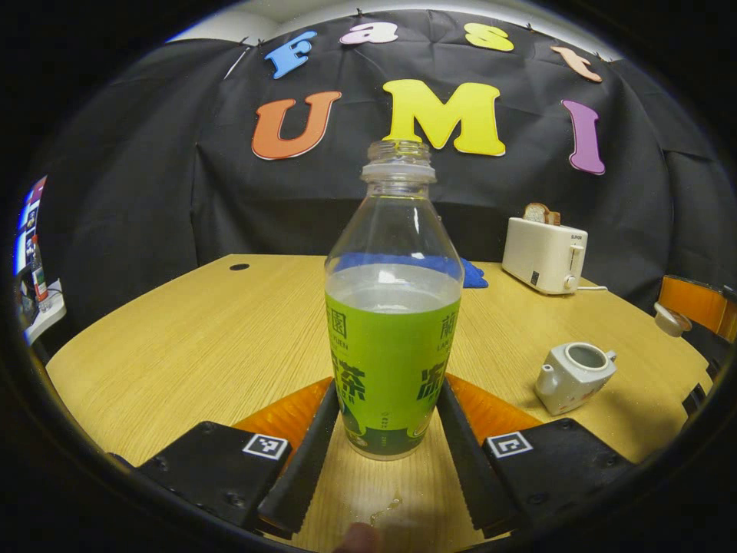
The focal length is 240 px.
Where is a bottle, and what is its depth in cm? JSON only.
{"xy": [394, 271], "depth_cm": 8.4}
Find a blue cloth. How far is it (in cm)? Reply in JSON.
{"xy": [350, 259], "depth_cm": 8.8}
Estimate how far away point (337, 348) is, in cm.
9.9
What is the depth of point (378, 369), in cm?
9.1
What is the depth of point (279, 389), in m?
0.182
